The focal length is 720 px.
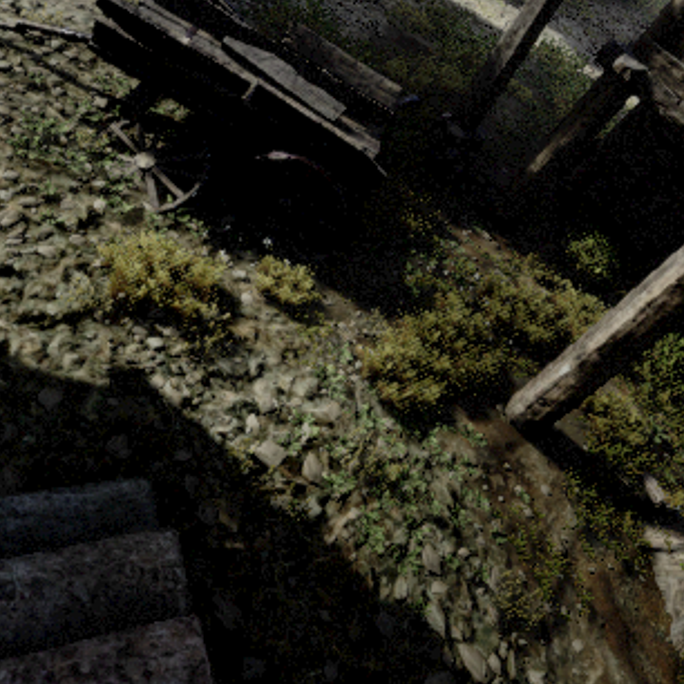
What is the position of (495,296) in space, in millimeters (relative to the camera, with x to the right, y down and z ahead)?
(1780, -560, 8217)

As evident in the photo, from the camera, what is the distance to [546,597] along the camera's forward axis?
583 centimetres

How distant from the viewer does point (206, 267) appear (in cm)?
631

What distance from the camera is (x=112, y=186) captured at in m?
6.65

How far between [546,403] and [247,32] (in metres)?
5.09

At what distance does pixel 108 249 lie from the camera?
5.94 metres

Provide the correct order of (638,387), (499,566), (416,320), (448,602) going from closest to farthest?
(448,602) < (499,566) < (416,320) < (638,387)

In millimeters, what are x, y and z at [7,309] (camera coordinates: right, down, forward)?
(-2385, -270, 5310)

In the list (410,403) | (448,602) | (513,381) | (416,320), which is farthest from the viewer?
(513,381)

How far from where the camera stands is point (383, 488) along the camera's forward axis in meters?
5.73

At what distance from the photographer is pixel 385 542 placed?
18.1ft

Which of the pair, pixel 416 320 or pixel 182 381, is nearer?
pixel 182 381

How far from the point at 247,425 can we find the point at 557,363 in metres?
2.90

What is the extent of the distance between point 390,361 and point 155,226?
97.1 inches

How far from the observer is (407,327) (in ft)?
22.8

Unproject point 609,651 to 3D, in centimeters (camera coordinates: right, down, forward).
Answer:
(206, 231, 587)

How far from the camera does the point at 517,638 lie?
5.55 metres

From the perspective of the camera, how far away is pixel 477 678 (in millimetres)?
5141

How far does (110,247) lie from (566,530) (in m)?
4.56

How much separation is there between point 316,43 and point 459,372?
4.05 m

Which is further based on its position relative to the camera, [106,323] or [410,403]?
[410,403]

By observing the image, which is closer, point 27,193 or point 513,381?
point 27,193

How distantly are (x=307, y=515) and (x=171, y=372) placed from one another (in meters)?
1.47
